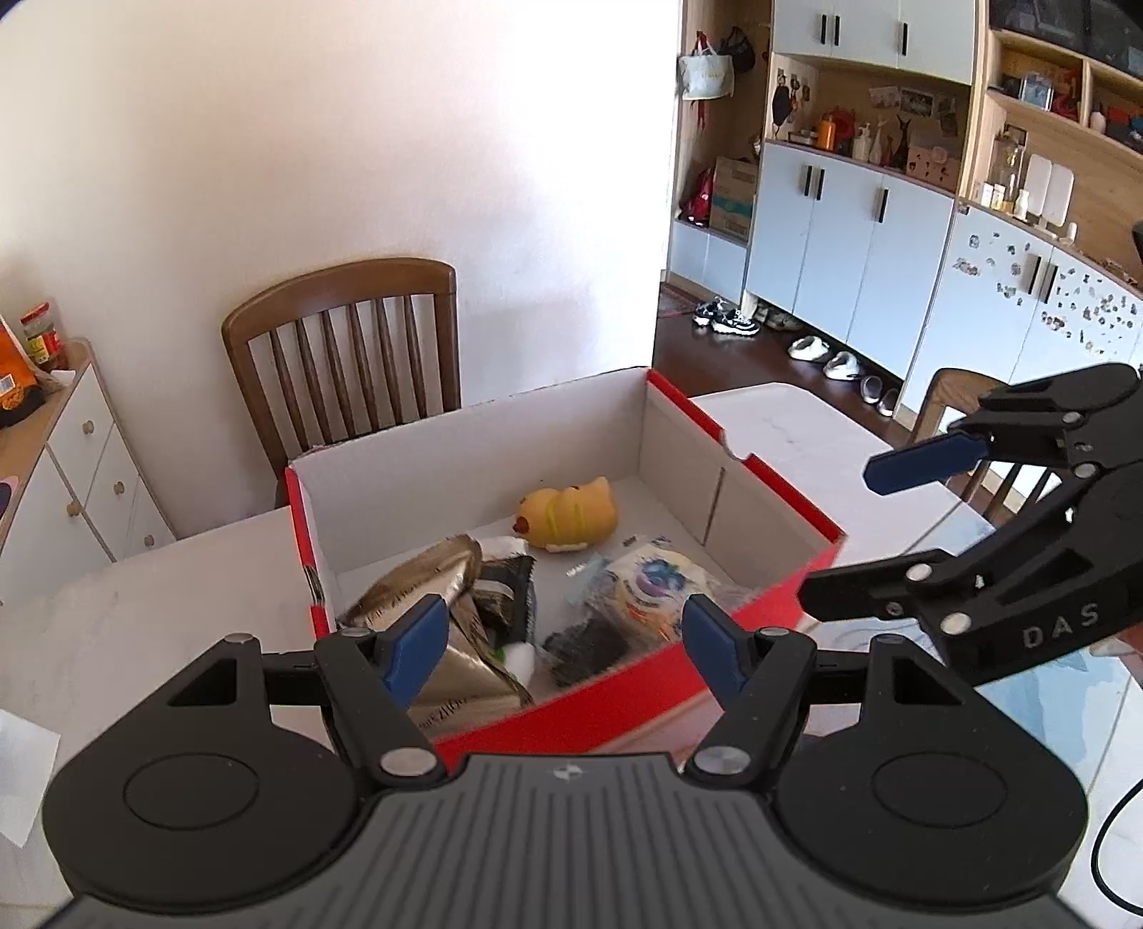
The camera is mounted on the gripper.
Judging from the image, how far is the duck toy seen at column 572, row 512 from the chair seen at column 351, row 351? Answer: 0.795 m.
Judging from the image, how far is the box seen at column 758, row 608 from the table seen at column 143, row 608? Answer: 0.463 m.
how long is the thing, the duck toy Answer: 0.076 m.
